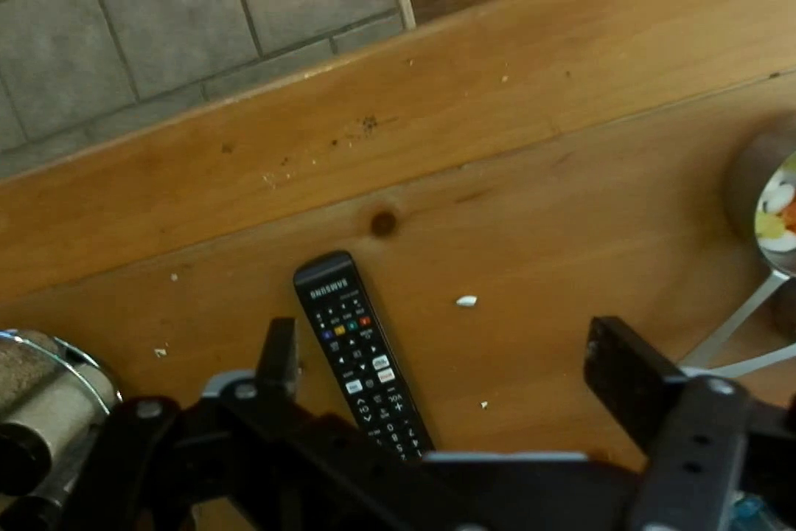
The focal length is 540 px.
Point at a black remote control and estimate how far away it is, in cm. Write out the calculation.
Location: (328, 282)
Endpoints: (334, 372), (389, 348)
Size in the image = sqrt((389 - 334)**2 + (372 - 348)**2) = 60 px
Physical size ~ 4.1 cm
Distance from the camera = focal length * physical size / size in the image = 540 * 4.1 / 60 = 36.9 cm
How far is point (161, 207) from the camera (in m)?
0.38
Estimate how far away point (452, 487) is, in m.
0.08
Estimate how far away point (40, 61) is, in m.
1.29
